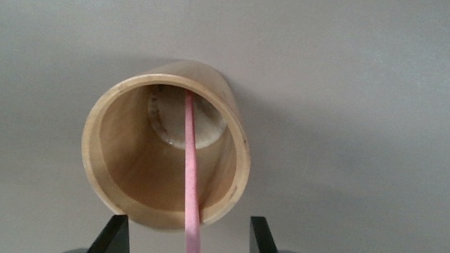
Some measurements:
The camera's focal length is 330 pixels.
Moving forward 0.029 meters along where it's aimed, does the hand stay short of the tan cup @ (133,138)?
Yes
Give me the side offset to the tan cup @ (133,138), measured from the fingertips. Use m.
The arm's lateral step to align the jaws with the tan cup @ (133,138) is 0.040 meters to the left.
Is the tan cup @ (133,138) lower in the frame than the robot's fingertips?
No.
